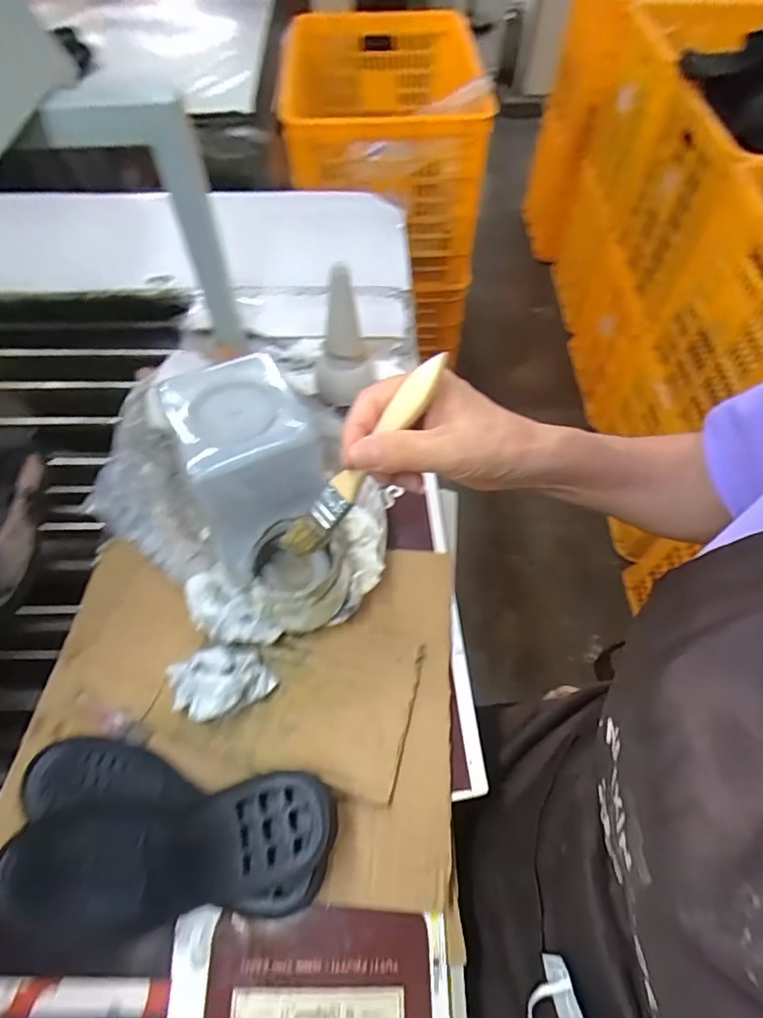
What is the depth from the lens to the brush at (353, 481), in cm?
29.6
